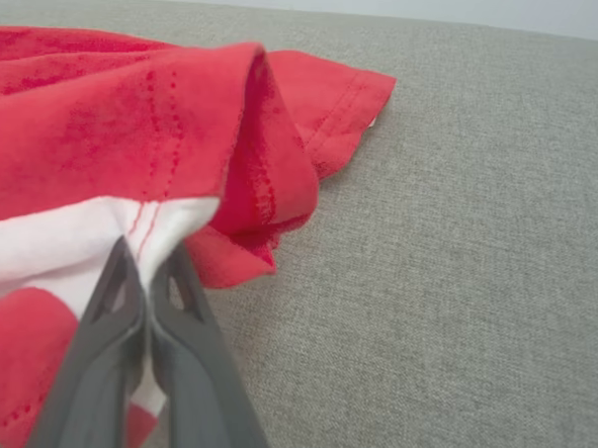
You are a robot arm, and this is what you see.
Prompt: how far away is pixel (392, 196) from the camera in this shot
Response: About 22.4 centimetres from the camera.

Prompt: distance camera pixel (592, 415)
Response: Somewhere near 16.5 centimetres.

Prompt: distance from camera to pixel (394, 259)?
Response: I'd say 19.9 centimetres.

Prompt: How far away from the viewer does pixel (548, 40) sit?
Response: I'd estimate 37.3 centimetres.

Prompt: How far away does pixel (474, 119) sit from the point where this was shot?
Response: Its depth is about 27.3 centimetres.

